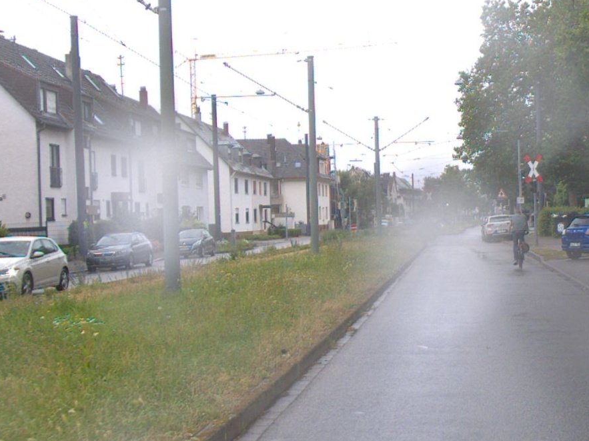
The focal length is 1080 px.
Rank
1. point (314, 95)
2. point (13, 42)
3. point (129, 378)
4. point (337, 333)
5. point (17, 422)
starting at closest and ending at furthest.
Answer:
point (17, 422) < point (129, 378) < point (337, 333) < point (314, 95) < point (13, 42)

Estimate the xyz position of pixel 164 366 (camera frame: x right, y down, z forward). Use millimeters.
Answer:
(-1135, 1233, 9736)

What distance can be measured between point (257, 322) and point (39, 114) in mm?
46462

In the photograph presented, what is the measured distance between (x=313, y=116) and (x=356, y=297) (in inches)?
786

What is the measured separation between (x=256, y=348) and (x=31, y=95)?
49.4 m

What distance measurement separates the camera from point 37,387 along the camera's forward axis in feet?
28.3

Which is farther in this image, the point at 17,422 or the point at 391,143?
the point at 391,143

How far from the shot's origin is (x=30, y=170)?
5720 cm

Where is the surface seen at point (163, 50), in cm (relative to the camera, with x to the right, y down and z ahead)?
(-237, -295, 2006)

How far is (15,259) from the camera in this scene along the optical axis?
88.2 feet

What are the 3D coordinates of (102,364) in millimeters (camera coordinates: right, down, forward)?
(-1706, 1225, 9943)

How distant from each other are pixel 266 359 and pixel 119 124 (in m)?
64.4

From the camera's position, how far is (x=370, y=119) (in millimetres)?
62333

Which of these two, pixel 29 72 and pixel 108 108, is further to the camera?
pixel 108 108

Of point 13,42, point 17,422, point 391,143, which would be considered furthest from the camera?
point 13,42

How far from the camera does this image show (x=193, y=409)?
7954mm

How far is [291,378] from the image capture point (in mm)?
10222

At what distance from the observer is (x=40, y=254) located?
27638mm

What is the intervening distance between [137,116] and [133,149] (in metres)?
3.27

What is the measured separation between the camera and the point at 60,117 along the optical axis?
61228mm

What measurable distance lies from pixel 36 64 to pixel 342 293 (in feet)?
175

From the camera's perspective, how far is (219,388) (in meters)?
8.96
